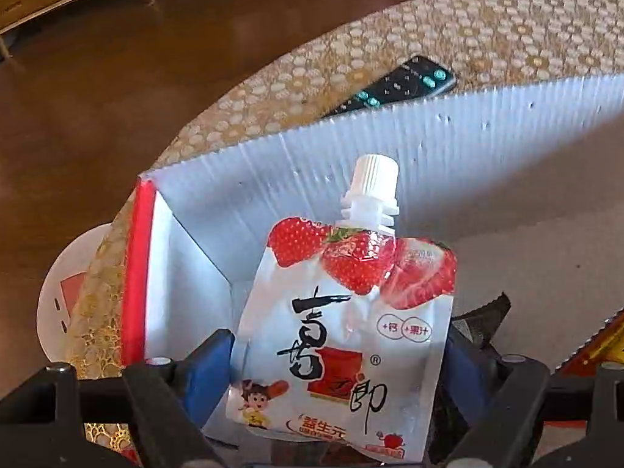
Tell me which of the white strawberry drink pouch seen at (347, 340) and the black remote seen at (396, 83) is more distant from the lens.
the black remote

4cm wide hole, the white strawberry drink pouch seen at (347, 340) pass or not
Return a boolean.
false

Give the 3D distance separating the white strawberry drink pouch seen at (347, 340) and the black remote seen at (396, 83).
0.231m

